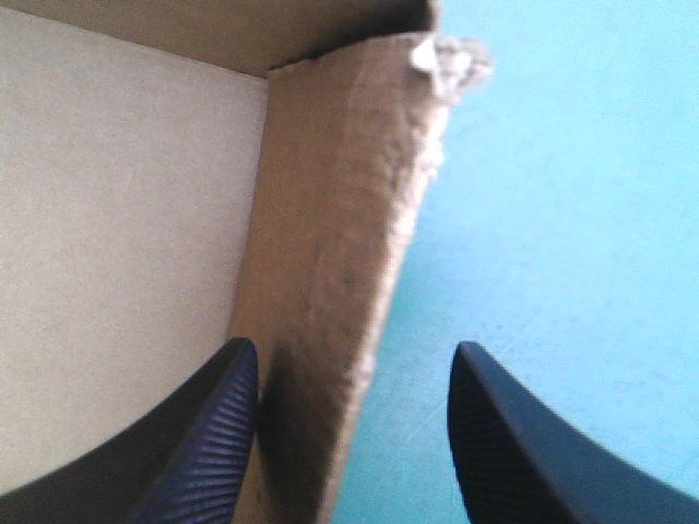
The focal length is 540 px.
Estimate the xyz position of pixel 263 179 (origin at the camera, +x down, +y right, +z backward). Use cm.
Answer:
(-1.8, -2.6, -16.7)

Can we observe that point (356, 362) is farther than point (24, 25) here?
No

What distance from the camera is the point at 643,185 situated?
0.186m

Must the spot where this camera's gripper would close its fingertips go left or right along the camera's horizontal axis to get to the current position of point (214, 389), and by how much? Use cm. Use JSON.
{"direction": "left", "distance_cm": 2.4}

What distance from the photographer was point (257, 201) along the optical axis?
0.171 meters

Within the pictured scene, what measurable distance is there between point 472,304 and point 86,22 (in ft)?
0.505

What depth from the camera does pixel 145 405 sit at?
188 millimetres

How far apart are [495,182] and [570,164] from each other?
0.086 ft

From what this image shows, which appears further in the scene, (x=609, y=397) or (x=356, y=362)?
(x=609, y=397)

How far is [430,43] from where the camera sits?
0.253ft

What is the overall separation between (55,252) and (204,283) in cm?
5.0

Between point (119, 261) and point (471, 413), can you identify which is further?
point (119, 261)

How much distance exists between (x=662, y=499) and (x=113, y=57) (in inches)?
7.08

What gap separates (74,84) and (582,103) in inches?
6.54

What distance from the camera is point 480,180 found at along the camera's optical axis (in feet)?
0.604

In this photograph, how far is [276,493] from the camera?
114 millimetres

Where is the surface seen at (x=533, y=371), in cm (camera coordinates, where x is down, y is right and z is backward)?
(4.8, 6.6, -19.4)

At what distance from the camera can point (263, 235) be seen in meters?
0.156

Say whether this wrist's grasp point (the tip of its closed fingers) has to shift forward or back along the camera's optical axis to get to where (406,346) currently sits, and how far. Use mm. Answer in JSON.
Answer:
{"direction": "forward", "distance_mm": 68}

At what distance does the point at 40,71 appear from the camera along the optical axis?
0.568 feet

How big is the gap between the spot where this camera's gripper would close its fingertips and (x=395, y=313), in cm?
6.9

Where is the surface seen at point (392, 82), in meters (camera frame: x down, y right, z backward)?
(-0.024, 0.007, -0.085)

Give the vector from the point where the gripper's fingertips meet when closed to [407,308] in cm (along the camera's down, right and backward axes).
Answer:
(-0.7, 2.0, -6.7)

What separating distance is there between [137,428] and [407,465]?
13.7 centimetres

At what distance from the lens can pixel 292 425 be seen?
11.0 centimetres
